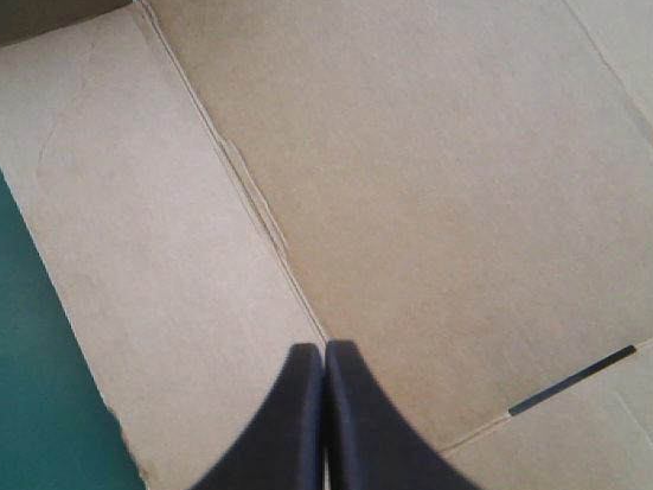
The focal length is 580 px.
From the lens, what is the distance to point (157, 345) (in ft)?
1.004

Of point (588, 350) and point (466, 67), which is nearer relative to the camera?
point (588, 350)

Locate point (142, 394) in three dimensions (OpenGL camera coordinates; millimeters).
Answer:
(-92, -75, -296)

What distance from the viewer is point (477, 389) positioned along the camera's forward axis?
0.938 ft

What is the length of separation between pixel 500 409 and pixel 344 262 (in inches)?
4.20

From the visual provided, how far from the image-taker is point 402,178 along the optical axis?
1.113 ft

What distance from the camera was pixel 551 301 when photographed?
301 mm

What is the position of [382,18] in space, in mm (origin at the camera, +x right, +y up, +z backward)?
(37, 152, -392)

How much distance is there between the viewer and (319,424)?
0.092 m

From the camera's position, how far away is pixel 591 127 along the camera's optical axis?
0.341m

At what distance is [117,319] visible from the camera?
0.312 meters

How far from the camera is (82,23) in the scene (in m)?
0.370

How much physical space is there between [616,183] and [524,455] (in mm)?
155

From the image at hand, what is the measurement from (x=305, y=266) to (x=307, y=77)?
13.2 centimetres

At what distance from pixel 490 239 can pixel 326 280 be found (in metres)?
0.091

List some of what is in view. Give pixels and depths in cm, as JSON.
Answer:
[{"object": "box", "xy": [417, 190], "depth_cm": 33.5}]
